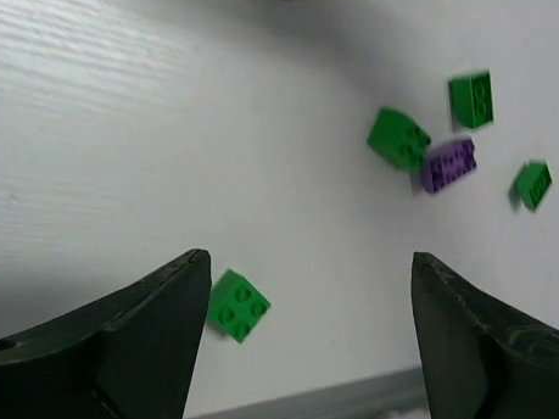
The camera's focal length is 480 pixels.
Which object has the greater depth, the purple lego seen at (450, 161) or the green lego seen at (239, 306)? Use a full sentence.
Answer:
Out of the purple lego seen at (450, 161) and the green lego seen at (239, 306), the one further from the camera is the purple lego.
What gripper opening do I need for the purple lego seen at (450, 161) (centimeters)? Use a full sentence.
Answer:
The breadth of the purple lego seen at (450, 161) is about 3.3 cm.
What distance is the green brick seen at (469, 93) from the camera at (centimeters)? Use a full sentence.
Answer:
The camera sees the green brick seen at (469, 93) at a depth of 41.5 cm.
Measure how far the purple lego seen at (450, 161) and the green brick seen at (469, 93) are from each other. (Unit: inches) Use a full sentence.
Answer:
A straight line from the purple lego seen at (450, 161) to the green brick seen at (469, 93) would be 2.4 in long.
